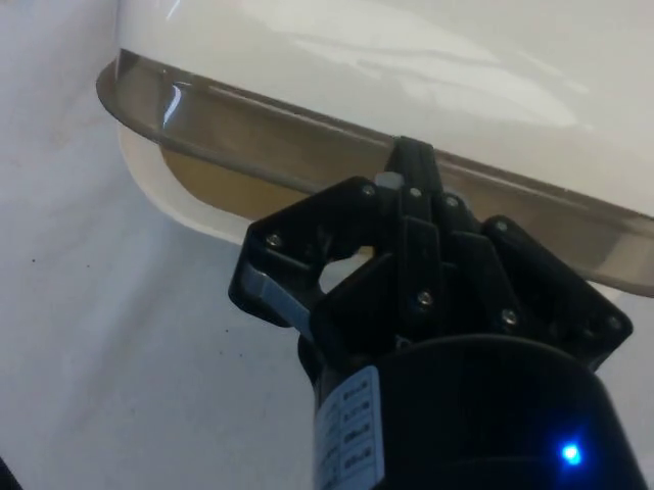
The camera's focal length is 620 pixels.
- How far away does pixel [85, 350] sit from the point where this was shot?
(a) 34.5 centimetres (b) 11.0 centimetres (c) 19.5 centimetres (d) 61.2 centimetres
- d
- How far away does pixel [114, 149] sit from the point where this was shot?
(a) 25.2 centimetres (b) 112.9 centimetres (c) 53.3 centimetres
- c
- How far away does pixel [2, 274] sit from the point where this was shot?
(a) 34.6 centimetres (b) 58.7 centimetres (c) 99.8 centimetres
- b
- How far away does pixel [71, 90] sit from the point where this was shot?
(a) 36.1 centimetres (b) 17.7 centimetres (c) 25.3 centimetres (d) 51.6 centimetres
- d
